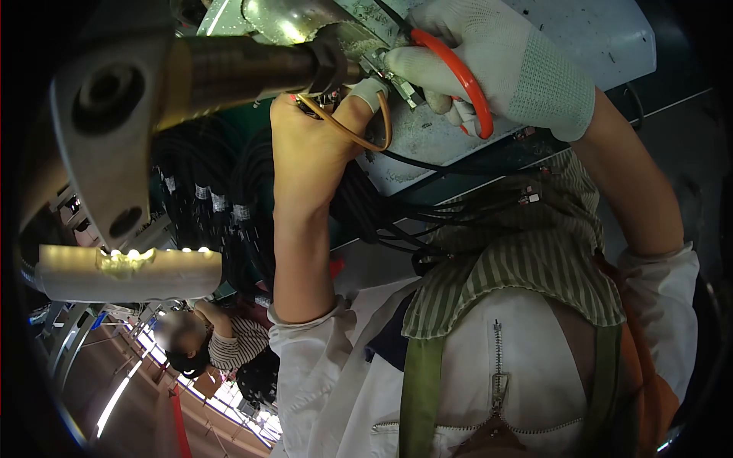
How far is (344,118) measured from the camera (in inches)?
4.93

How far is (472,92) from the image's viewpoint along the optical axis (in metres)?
0.090

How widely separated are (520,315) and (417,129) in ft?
0.547

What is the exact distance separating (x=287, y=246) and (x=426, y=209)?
0.466 ft

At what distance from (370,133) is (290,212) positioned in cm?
10.0

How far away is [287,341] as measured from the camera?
0.251 metres

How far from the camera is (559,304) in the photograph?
0.116 metres

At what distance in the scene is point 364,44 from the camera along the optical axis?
0.095 m

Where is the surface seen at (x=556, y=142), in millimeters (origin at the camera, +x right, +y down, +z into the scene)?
(152, -76, 150)

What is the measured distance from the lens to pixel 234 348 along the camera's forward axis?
0.804 m

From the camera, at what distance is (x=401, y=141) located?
0.632 ft

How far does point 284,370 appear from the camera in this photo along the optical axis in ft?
0.758

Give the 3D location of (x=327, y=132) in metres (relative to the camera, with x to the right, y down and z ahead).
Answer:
(-0.032, -0.058, 0.128)

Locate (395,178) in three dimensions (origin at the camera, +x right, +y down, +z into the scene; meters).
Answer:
(0.013, -0.048, 0.214)

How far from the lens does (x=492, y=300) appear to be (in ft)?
0.491
